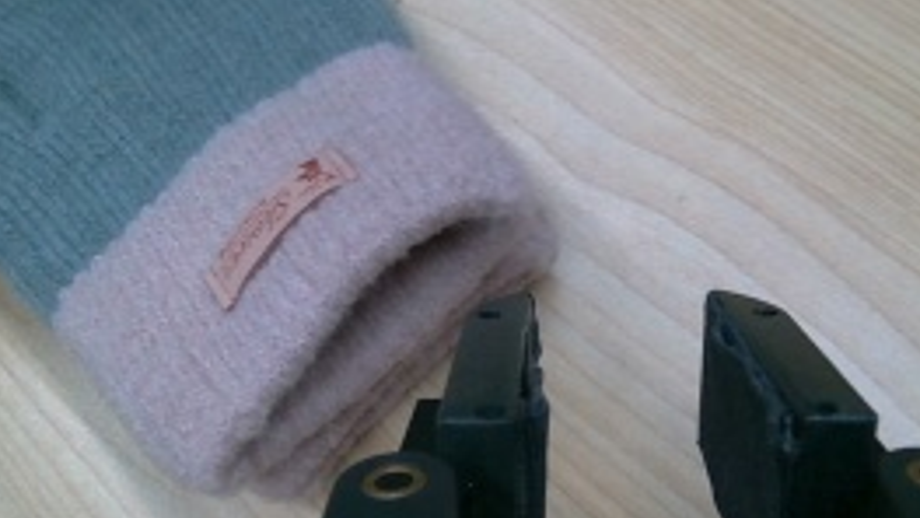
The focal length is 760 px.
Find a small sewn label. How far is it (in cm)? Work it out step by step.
Pixel: (327, 169)
Edges: (213, 288), (338, 156)
Apparent size = sqrt((338 - 213)**2 + (288 - 156)**2) = 182 px
Physical size ~ 3.1 cm
Distance from the camera = focal length * physical size / apparent size = 760 * 3.1 / 182 = 12.9 cm
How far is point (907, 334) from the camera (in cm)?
16.2
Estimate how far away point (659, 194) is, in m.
0.175
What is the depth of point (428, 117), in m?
0.139
